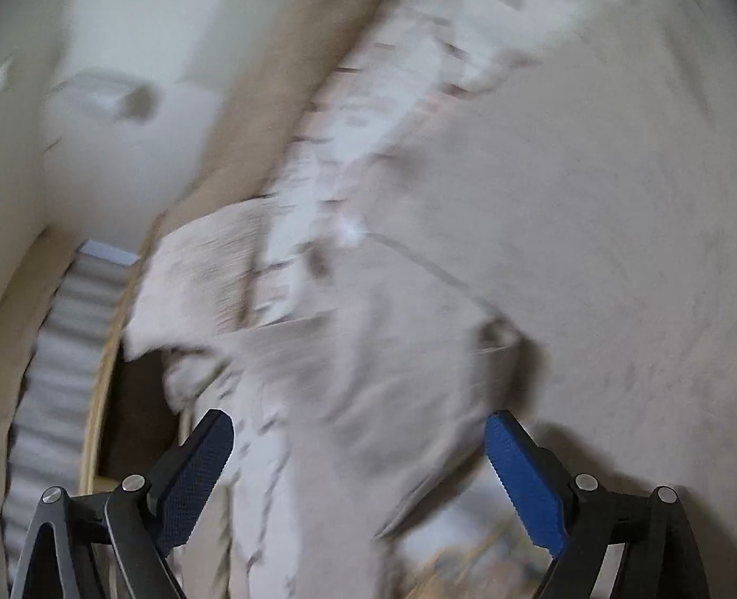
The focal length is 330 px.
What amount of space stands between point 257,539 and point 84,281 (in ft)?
4.436

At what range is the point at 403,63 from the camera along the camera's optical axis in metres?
0.366

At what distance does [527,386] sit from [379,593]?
16.1cm

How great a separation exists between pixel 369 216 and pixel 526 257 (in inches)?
7.28

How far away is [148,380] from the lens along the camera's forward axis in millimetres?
776

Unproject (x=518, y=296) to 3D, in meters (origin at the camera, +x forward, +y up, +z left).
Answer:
(0.153, 0.002, -0.075)

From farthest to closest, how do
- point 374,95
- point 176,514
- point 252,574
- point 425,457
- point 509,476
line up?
point 374,95 > point 252,574 > point 425,457 > point 509,476 > point 176,514

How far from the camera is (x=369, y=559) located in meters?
0.167

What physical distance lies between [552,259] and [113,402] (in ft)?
3.265

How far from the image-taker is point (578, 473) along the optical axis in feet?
0.323

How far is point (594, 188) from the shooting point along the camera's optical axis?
4.97 inches

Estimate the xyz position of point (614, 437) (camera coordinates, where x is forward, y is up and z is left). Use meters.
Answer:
(0.091, -0.051, -0.095)

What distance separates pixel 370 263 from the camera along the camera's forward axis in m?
0.280

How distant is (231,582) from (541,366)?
0.534m

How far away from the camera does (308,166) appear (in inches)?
22.56

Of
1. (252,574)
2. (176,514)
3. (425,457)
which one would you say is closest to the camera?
(176,514)

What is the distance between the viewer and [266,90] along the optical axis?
2.146ft

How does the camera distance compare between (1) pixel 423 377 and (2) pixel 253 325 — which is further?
(2) pixel 253 325

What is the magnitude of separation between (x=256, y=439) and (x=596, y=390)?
0.430m

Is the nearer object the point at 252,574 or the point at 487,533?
the point at 487,533

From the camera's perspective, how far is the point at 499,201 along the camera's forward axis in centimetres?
18.0

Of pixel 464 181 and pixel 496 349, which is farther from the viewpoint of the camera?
pixel 464 181

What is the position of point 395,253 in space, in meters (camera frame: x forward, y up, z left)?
(0.254, 0.036, -0.021)
